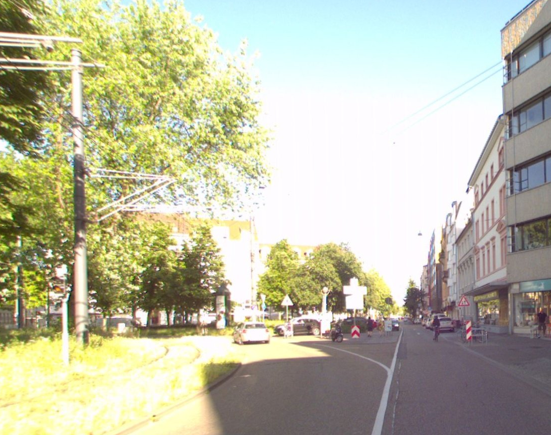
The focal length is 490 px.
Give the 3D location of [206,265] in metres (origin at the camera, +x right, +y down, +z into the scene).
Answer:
(-6.85, 5.34, 57.75)

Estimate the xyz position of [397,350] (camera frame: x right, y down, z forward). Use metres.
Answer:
(5.27, 5.67, 20.65)

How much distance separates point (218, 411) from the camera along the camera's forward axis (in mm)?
8516

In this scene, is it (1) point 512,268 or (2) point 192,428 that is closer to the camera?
(2) point 192,428

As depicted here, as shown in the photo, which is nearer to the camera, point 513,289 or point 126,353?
point 126,353

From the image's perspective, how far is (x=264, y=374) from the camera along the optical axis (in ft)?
45.7

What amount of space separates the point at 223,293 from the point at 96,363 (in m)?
36.9

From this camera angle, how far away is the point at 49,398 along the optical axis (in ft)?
35.2

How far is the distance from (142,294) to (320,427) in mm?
60724

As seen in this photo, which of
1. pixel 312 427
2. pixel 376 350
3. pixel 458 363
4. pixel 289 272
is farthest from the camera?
pixel 289 272

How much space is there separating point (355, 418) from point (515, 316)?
27746mm

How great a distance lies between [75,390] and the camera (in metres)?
11.9

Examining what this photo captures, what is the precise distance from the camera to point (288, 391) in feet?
33.3

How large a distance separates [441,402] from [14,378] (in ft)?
33.0

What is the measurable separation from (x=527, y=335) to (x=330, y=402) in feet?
76.8

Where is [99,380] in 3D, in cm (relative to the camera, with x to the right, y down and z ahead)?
(-432, 417, 1387)

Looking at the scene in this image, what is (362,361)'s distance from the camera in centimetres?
1582

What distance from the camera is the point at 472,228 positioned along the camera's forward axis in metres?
50.3

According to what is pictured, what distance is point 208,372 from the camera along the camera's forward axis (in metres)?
12.6

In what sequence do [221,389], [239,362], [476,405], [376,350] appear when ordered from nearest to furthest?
[476,405]
[221,389]
[239,362]
[376,350]

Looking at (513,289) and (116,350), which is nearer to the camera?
(116,350)

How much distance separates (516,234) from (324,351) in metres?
17.9

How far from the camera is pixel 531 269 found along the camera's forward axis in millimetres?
28156
